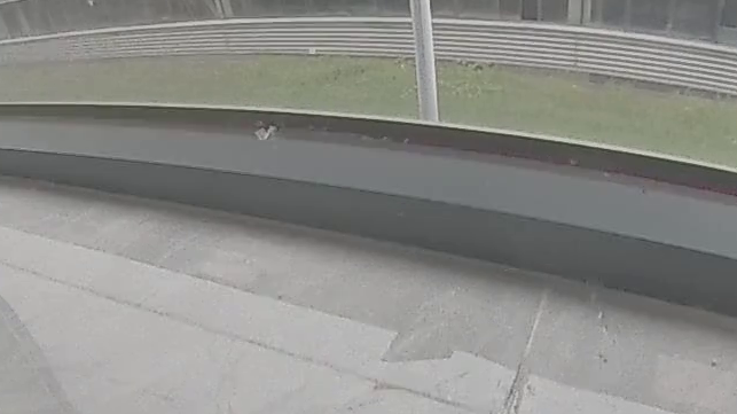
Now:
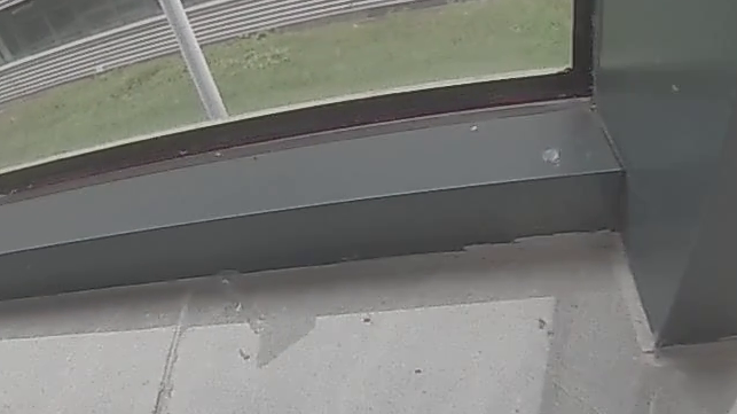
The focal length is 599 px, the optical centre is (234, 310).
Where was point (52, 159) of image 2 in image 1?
[435, 124]
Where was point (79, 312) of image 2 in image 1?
[437, 269]
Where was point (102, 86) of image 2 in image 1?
[519, 77]
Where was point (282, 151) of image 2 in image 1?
[670, 194]
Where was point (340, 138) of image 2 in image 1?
[722, 201]
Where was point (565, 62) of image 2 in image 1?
out of view
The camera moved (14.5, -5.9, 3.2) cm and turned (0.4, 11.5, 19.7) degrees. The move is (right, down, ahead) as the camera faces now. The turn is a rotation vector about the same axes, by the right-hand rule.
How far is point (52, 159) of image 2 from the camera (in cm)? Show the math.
Same point in image 1: (435, 124)
Lens distortion: too large to triangulate
Depth by eye ≈ 42.8 cm
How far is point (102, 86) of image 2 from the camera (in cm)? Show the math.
Same point in image 1: (519, 77)
Lens distortion: too large to triangulate
Depth by eye ≈ 38.3 cm
